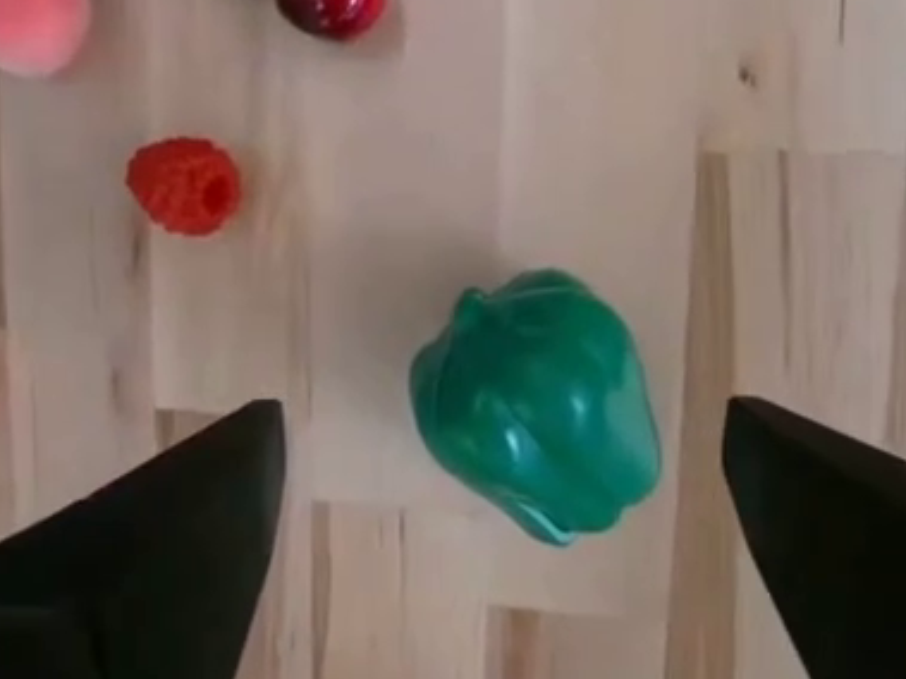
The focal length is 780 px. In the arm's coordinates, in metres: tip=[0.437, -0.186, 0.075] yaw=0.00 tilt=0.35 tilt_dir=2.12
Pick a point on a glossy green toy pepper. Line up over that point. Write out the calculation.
Glossy green toy pepper: at (534, 414)
Spot straight below the gripper: (532, 389)
Offset right in the image ≈ 0.000 m
Offset up in the image ≈ -0.005 m
Image right, in the arm's axes = (cos(yaw), sin(yaw)) = (cos(0.00), sin(0.00)) = (1.000, 0.000)
Image up, in the arm's axes = (-sin(yaw), cos(yaw)) = (0.000, 1.000)
Move = offset right × image right + offset up × image up = 0.000 × (1.000, 0.000) + (-0.005) × (0.000, 1.000) = (0.000, -0.005) m
Goal = tip + move = (0.437, -0.186) + (0.000, -0.005) = (0.437, -0.191) m
Distance to move = √(0.000² + (-0.005)²) = 0.005 m
Already lined up (within 0.02 m)? 0.005 < 0.02, so yes
